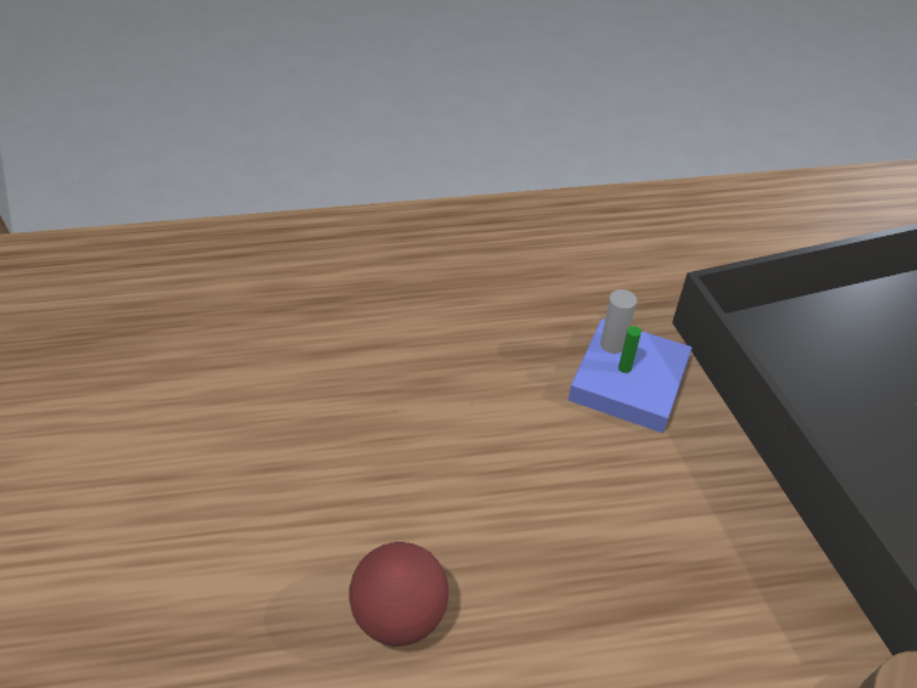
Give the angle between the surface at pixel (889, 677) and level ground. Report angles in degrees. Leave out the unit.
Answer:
0
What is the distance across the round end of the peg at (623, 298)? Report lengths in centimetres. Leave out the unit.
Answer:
1.6
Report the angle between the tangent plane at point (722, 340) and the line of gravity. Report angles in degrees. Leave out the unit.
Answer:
0
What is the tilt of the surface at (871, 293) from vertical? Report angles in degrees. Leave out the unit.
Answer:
90
